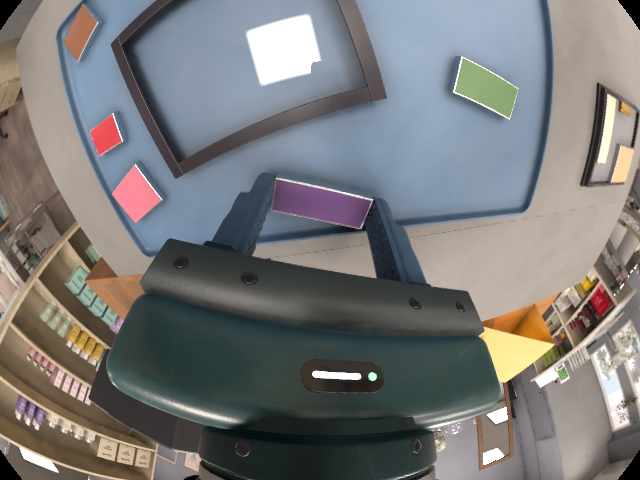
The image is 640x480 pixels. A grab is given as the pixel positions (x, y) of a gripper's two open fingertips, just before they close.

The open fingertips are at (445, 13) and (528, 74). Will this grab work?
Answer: No

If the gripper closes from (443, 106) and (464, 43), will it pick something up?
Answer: Yes

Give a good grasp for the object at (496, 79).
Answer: [[473, 120], [489, 56]]

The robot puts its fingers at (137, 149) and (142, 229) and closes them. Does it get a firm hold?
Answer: Yes

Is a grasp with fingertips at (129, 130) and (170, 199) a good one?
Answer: No

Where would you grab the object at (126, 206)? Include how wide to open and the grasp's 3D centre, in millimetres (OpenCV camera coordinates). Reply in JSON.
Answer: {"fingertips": [[118, 166], [158, 219]], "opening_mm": 61, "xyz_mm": [-154, -39, 150]}

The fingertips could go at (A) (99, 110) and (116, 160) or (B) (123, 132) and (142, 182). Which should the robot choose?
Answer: A

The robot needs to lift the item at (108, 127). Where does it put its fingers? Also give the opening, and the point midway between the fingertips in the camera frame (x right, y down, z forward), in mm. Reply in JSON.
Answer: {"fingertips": [[100, 108], [118, 159]], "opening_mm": 48, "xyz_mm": [-166, -84, 114]}

